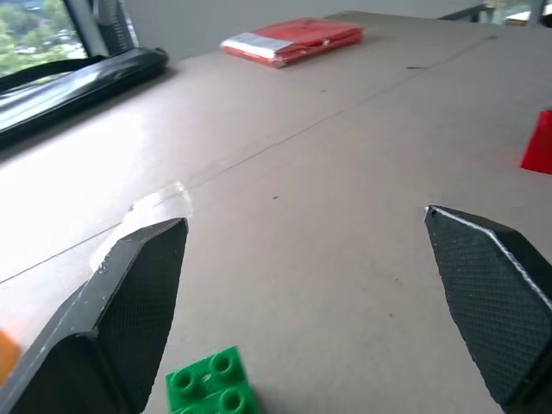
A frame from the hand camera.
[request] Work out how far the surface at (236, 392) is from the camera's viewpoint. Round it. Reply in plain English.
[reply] The surface at (236, 392) appears at a camera distance of 13cm.
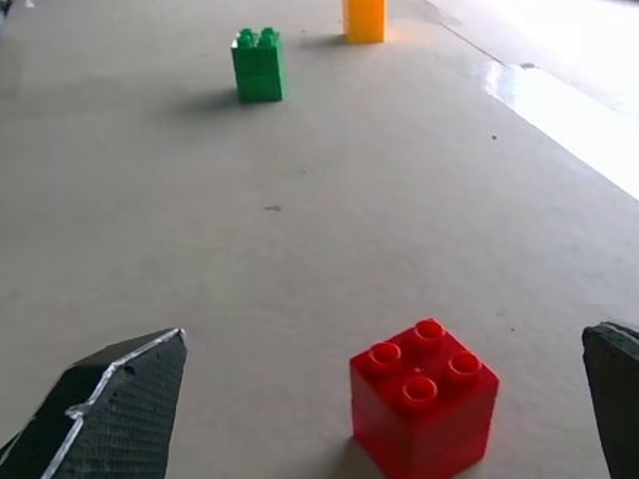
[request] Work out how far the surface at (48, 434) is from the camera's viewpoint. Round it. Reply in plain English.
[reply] The surface at (48, 434) appears at a camera distance of 6cm.
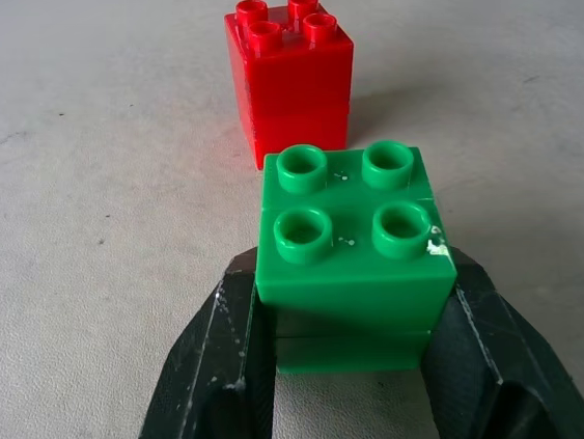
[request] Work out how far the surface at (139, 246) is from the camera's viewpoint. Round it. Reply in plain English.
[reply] The surface at (139, 246) appears at a camera distance of 12cm.
